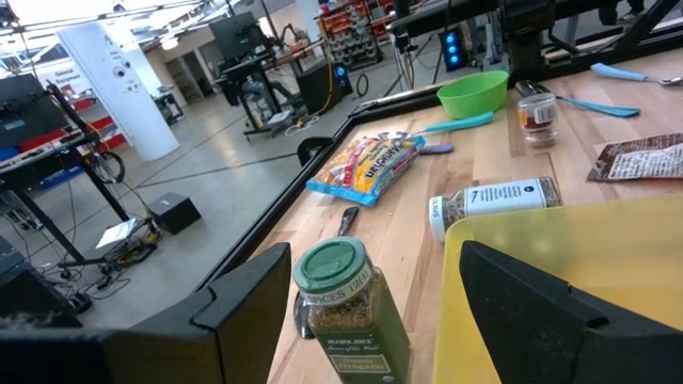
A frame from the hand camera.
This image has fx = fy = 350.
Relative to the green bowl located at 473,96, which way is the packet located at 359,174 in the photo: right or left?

left

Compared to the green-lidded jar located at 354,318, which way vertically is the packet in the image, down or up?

up

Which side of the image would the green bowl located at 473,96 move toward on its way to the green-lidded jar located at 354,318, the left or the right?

left

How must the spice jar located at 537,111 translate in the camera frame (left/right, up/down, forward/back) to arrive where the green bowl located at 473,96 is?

left by 2.2 cm, then up by 6.0 cm, then forward by 14.7 cm

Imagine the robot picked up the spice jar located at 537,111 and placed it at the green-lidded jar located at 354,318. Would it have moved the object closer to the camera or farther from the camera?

closer

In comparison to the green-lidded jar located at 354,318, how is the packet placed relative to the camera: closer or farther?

farther

